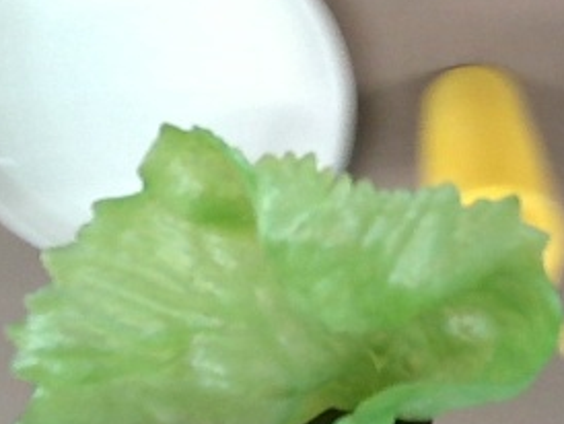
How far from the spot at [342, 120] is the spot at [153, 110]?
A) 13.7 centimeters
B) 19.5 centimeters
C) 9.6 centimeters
C)
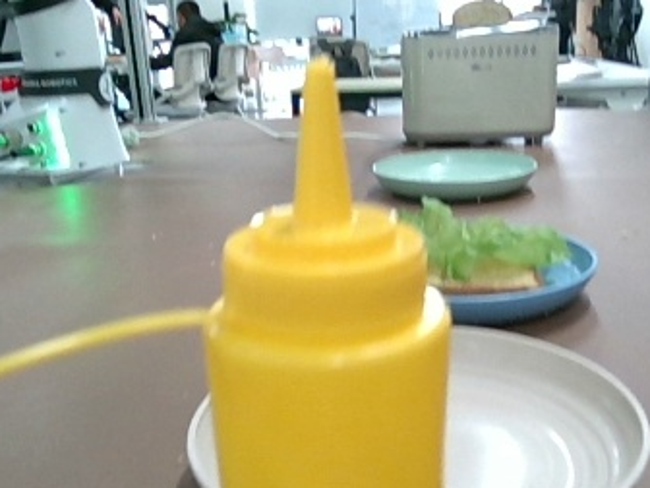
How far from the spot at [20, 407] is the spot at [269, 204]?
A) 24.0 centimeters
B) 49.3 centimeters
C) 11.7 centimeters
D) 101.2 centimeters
B)
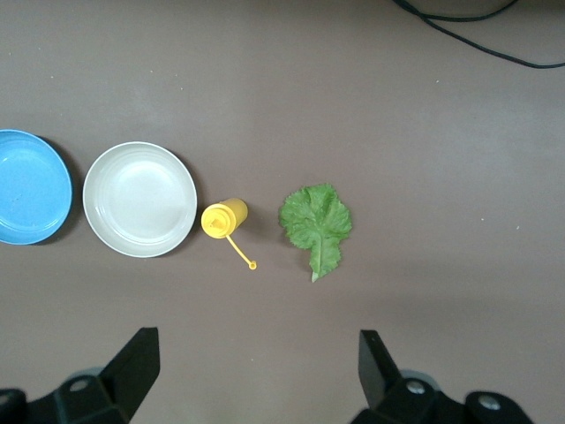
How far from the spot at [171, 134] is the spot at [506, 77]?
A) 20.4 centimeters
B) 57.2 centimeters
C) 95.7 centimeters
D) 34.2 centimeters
B)
